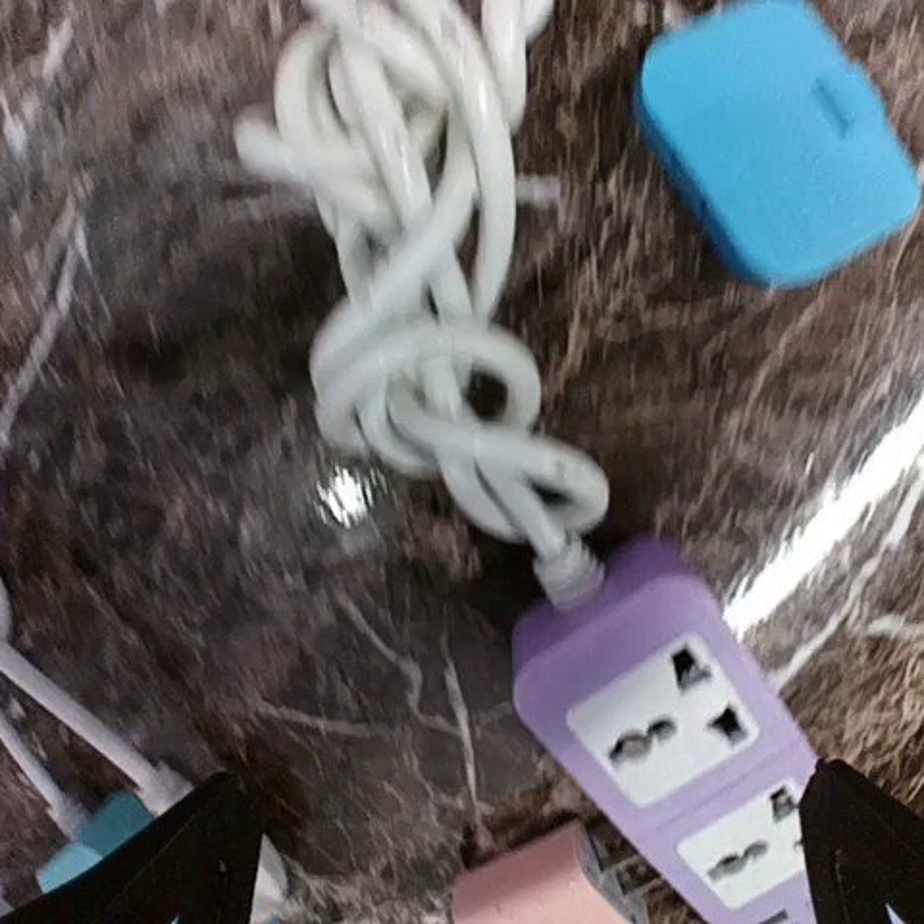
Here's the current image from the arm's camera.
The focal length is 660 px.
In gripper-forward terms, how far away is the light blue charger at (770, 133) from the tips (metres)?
0.086 m
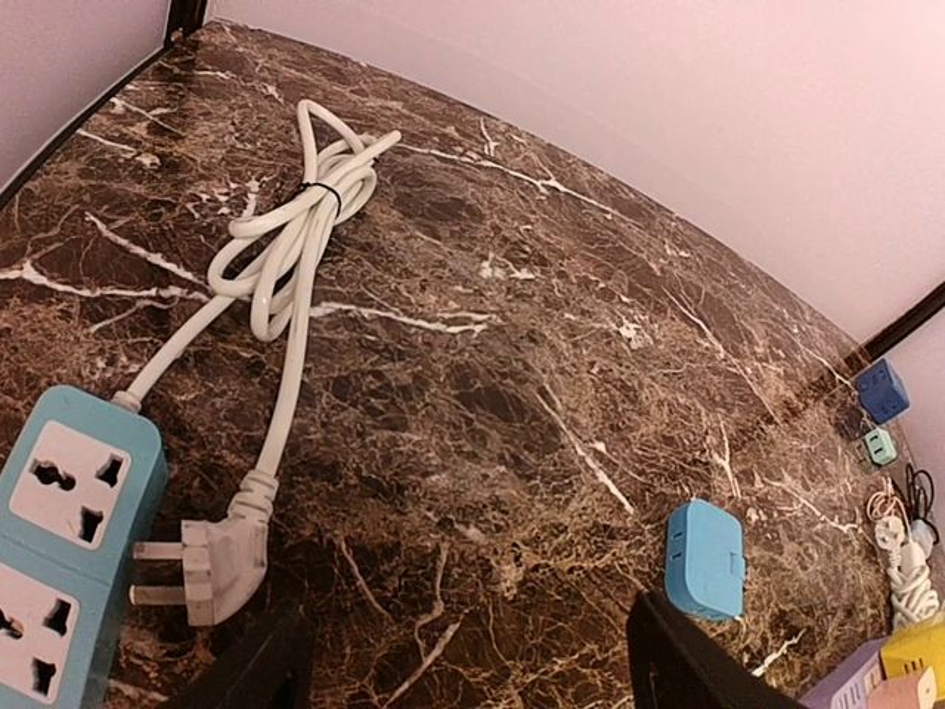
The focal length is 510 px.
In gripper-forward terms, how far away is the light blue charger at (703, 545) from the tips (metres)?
0.119 m
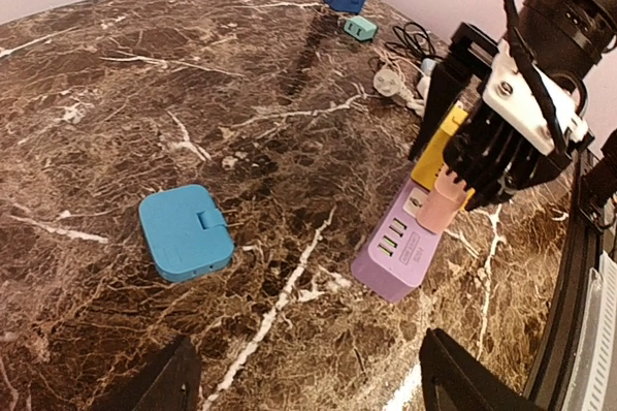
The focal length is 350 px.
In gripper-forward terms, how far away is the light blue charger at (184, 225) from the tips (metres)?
0.131 m
